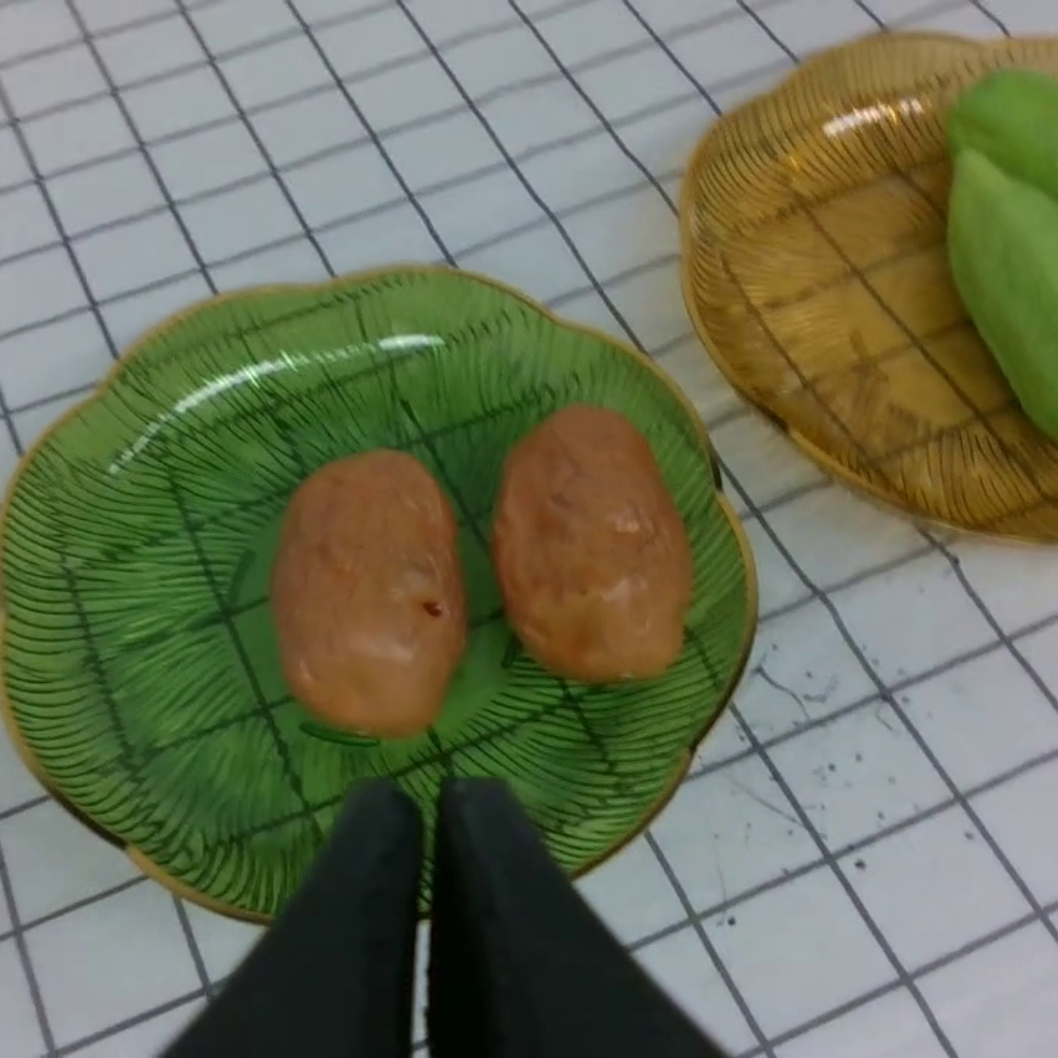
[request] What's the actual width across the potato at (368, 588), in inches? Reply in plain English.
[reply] Side to side, the width of the potato at (368, 588) is about 2.4 inches.
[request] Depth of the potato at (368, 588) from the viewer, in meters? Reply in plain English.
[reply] Measured from the camera, the potato at (368, 588) is 0.399 meters away.
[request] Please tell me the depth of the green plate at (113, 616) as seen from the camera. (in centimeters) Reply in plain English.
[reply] The green plate at (113, 616) appears at a camera distance of 46.0 centimeters.
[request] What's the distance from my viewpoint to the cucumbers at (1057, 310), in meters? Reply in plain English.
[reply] Measured from the camera, the cucumbers at (1057, 310) is 0.470 meters away.
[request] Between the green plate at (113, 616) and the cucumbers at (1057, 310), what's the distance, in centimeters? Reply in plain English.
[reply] distance from the green plate at (113, 616) to the cucumbers at (1057, 310) is roughly 34.8 centimeters
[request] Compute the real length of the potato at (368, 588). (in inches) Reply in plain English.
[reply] Based on the photo, the length of the potato at (368, 588) is estimated at 3.5 inches.
